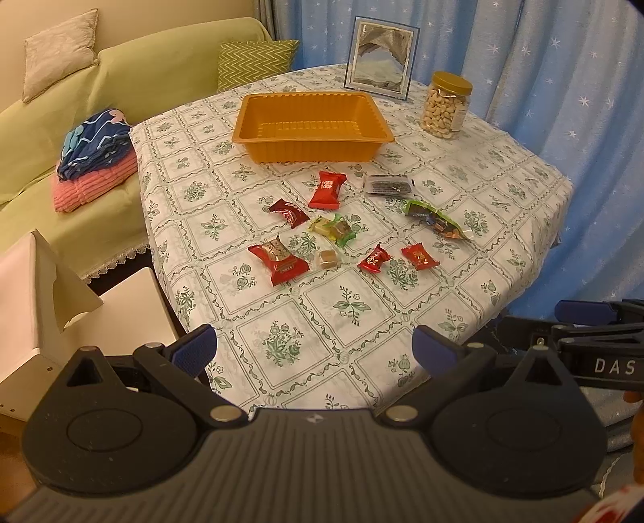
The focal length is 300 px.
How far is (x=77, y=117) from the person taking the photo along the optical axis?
1003mm

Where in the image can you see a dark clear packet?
(389,184)

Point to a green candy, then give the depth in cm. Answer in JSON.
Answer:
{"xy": [337, 229], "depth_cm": 39.4}

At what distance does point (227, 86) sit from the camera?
122.4cm

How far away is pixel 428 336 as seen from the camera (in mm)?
120

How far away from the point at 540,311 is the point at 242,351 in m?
1.079

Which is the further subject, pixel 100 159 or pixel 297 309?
pixel 100 159

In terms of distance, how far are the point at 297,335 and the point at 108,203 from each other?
106.2 centimetres

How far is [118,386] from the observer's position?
2.39 inches

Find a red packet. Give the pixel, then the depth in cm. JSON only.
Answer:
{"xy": [327, 189], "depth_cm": 43.7}

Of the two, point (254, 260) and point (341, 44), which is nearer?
point (254, 260)

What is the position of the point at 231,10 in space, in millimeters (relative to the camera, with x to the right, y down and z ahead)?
(-503, -1467, 1305)

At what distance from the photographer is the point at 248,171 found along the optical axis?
0.502m

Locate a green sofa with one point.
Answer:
(57, 124)

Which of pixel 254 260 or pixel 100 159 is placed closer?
pixel 254 260

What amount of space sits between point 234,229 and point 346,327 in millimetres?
210

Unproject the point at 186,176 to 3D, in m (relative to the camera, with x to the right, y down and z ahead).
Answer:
(-0.231, -0.141, 0.493)

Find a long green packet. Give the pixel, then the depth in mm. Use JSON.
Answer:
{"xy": [437, 219], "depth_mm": 408}

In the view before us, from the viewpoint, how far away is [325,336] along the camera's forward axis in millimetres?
319

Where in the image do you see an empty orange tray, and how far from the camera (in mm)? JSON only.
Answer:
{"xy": [258, 139], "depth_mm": 451}

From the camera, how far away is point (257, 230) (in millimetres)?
414

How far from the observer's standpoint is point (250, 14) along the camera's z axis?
4.543ft

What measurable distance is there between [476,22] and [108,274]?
1675 mm
